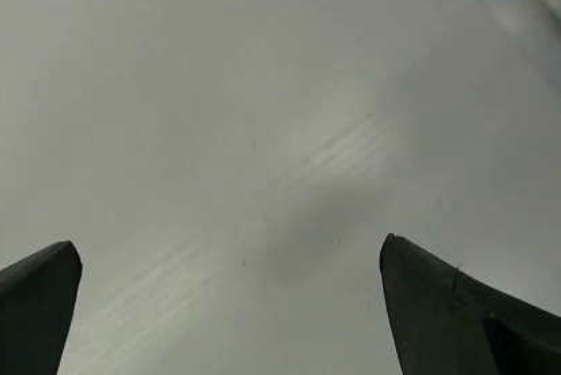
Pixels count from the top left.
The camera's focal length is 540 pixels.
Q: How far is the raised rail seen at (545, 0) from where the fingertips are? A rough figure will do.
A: The distance separating the raised rail seen at (545, 0) from the fingertips is 25 cm.
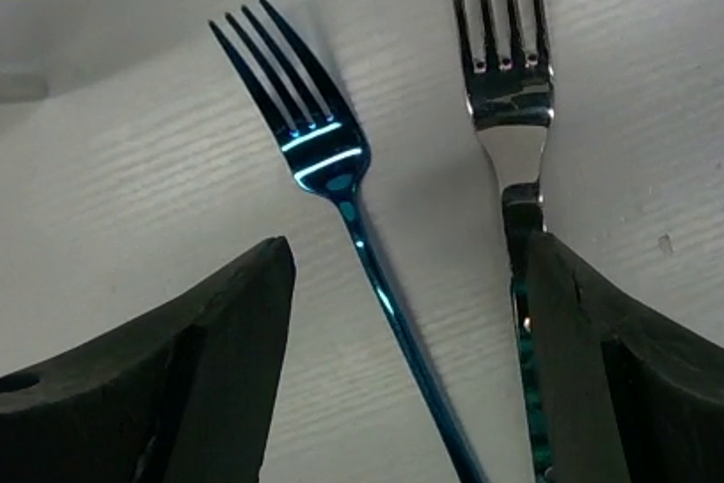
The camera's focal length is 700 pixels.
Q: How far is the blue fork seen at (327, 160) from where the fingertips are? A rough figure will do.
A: The distance separating the blue fork seen at (327, 160) from the fingertips is 6 cm.
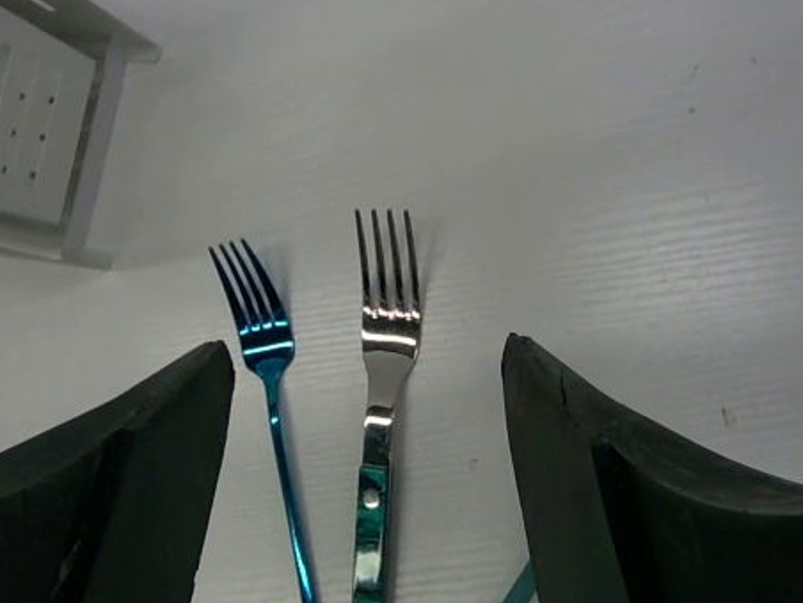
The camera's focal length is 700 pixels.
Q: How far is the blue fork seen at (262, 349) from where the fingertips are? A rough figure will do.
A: The distance separating the blue fork seen at (262, 349) from the fingertips is 15 cm.
